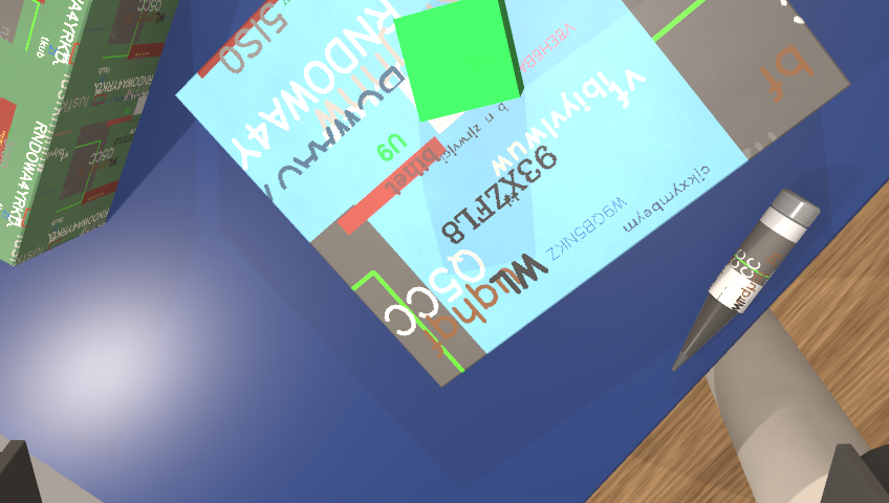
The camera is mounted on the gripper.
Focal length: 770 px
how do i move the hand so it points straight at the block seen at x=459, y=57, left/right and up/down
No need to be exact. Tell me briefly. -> Correction is 8 mm right and 19 mm up.
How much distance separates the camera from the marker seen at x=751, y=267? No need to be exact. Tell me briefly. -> 333 mm from the camera.
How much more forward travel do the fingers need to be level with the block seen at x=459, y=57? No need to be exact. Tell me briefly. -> Close to 191 mm.
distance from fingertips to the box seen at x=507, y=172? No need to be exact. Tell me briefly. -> Estimated at 222 mm.
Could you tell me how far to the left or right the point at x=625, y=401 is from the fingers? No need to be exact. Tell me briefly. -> Maybe 92 mm right.
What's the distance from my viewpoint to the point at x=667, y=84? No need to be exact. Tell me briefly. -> The camera is 294 mm from the point at x=667, y=84.
